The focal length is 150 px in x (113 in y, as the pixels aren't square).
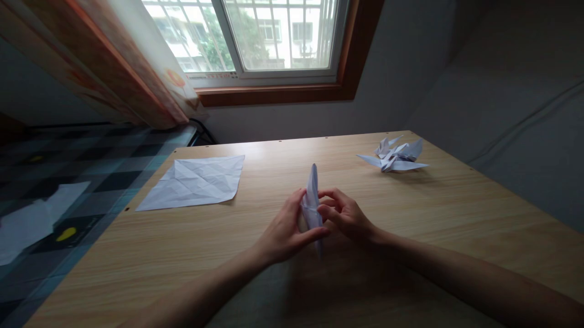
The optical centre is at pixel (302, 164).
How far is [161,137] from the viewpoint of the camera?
2.385 ft

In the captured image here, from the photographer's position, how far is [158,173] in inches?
15.70

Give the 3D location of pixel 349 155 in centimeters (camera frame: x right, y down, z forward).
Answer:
(15.5, -4.1, 48.2)

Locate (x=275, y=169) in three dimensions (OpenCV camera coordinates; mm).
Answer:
(-78, 17, 432)

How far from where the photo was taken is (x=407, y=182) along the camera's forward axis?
38.0 centimetres

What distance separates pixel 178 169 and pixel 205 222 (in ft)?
0.772

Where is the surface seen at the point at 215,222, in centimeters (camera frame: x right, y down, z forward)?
(-17.4, 15.4, 29.0)

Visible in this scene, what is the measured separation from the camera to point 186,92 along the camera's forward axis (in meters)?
0.740

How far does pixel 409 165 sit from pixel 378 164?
76 mm

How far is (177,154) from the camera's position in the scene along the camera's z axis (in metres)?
0.468

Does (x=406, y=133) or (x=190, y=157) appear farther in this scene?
(x=406, y=133)

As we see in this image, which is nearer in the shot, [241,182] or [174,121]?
[241,182]

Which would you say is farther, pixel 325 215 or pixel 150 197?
pixel 150 197

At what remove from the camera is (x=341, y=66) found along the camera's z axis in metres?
0.824

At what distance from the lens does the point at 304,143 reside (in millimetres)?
534

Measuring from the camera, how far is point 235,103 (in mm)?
871

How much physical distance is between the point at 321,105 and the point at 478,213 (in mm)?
985

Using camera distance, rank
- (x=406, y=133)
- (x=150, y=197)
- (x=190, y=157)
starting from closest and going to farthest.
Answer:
(x=150, y=197) < (x=190, y=157) < (x=406, y=133)

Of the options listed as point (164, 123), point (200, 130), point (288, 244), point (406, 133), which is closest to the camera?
point (288, 244)

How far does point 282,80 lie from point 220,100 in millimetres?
398

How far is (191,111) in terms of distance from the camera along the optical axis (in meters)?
0.826

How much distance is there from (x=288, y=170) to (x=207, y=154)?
0.280 metres

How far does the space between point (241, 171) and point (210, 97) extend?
726 millimetres
